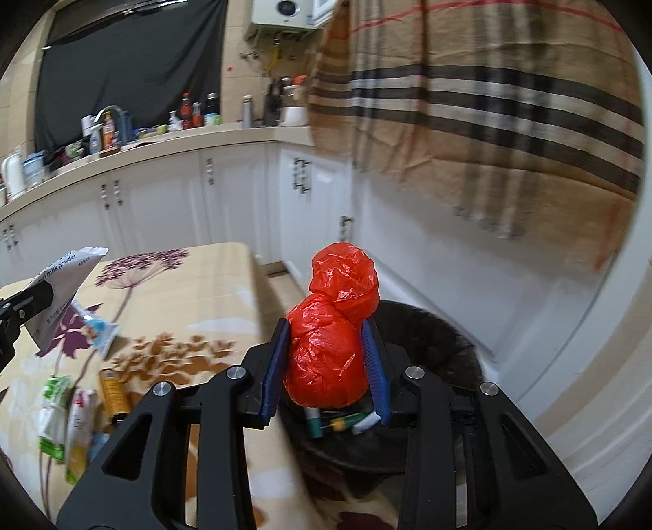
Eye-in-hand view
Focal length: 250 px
> Distance of the crumpled red plastic bag at (x=332, y=330) from the lens?
0.108 metres.
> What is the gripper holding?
A crumpled red plastic bag
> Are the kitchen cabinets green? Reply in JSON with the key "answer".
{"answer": "no"}
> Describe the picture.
In a kitchen with white cabinets, a black gripper holds a crumpled red plastic bag over a black bin, beside a table with a floral cloth and small packets on it.
> camera to the spot at (x=260, y=166) distance pls
The spot at (x=260, y=166) sits about 1.050 metres away.
> is the plaid cloth at (x=489, y=102) nearer to camera compared to the round black trash bin at (x=440, y=338)
(Y/N)
Y.
